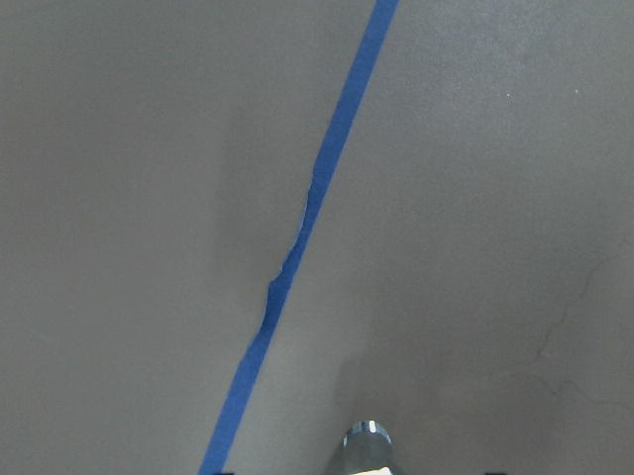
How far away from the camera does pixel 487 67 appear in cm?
21.2

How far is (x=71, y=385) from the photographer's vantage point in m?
0.217

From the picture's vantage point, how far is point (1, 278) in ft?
0.726

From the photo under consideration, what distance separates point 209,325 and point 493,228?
13.9 cm

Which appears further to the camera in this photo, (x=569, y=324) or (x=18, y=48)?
(x=18, y=48)

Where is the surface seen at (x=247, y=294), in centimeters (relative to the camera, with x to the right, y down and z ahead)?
(-3.3, 2.7, 21.4)

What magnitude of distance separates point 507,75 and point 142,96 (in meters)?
0.173

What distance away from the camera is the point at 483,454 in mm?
204

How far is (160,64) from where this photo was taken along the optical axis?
0.221 meters

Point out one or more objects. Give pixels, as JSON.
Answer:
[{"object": "pipe", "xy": [366, 449]}]

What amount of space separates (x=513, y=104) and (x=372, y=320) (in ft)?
0.389

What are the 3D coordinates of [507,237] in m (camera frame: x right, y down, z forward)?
(0.086, 0.001, 0.208)

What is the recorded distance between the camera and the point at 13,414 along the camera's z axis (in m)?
0.218

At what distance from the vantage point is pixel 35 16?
22.7cm

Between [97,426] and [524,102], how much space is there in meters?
0.250

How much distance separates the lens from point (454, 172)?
210 millimetres
